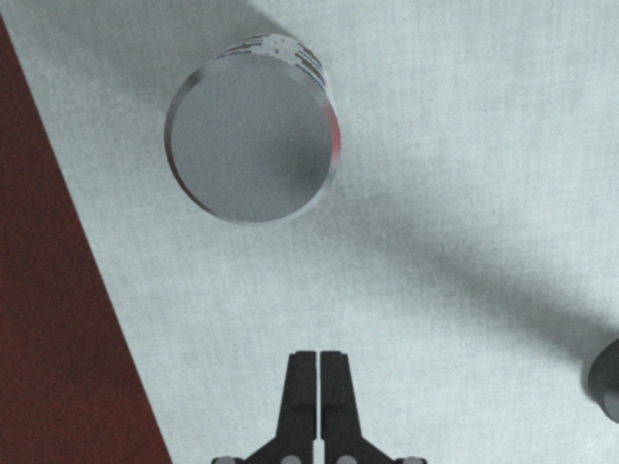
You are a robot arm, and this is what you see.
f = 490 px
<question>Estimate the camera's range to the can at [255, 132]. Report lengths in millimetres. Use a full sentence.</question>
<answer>Relative to the camera, the can at [255, 132] sits at a depth of 199 millimetres.</answer>
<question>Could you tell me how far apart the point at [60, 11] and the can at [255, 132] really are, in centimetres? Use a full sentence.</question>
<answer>The Euclidean distance from the point at [60, 11] to the can at [255, 132] measures 16.8 centimetres.</answer>
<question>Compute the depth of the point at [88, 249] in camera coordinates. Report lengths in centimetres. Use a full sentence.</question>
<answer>Seen from the camera, the point at [88, 249] lies at a depth of 107.4 centimetres.</answer>
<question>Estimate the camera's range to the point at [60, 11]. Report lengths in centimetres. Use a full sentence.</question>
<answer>The camera sees the point at [60, 11] at a depth of 28.0 centimetres.</answer>
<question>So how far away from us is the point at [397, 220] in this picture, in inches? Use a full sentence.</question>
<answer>The depth of the point at [397, 220] is 13.3 inches.</answer>
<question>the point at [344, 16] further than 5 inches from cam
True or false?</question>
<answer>true</answer>
